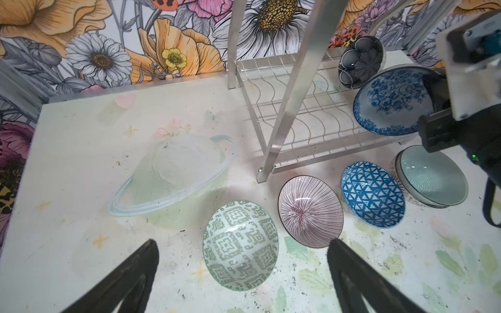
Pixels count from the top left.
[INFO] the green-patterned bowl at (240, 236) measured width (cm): 11.9
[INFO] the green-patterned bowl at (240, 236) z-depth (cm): 32.1
